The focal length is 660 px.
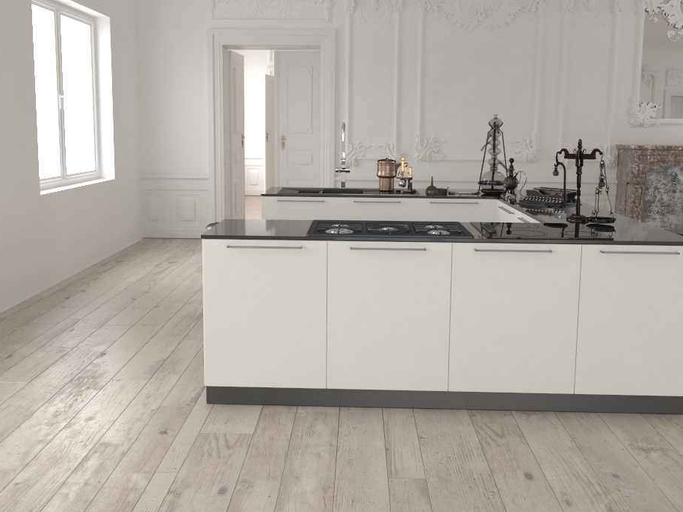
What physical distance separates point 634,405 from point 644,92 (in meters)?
5.66

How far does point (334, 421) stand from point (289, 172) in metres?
5.81

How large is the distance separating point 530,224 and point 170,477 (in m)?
2.28

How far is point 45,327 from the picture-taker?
4.72 m

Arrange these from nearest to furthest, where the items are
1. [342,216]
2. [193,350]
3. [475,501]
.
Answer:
1. [475,501]
2. [193,350]
3. [342,216]

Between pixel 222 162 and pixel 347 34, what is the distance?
7.21ft

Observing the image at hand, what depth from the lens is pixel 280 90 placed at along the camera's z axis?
8.54 meters

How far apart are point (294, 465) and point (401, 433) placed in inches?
22.6

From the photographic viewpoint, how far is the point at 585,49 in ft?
25.6

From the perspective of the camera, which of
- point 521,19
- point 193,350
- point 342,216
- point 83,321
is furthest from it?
point 521,19

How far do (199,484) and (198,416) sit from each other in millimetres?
635

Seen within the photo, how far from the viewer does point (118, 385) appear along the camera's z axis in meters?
3.71

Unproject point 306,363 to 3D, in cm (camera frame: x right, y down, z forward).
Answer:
(-18, 54, 341)

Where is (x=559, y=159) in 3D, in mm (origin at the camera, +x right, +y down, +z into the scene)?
(2656, -1181, 8005)

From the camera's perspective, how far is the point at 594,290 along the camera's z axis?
330 cm

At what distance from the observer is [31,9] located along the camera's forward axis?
5.32 m

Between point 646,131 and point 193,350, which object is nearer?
point 193,350

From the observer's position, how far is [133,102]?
25.8 ft

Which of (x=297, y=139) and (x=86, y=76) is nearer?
(x=86, y=76)

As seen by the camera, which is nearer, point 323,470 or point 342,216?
point 323,470

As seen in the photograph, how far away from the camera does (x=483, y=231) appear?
11.3 ft

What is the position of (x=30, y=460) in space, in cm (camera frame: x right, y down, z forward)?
(-133, 87, 289)

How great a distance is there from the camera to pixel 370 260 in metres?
3.30
